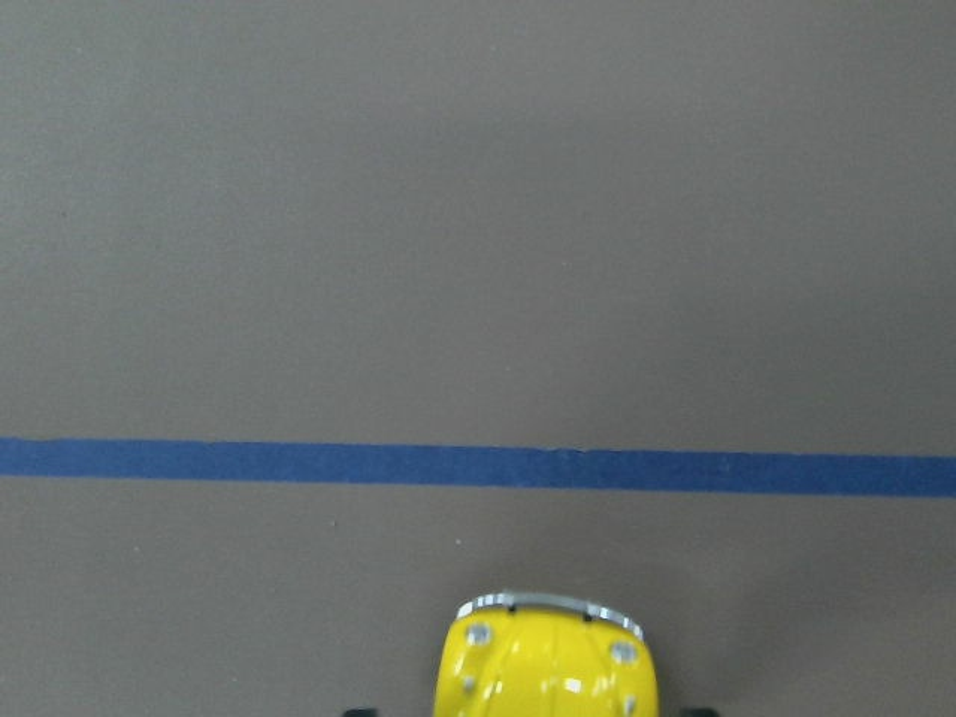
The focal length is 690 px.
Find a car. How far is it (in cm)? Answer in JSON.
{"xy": [526, 653], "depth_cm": 14.5}
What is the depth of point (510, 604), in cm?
16.2
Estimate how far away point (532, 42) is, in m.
0.188
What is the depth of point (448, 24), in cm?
19.0
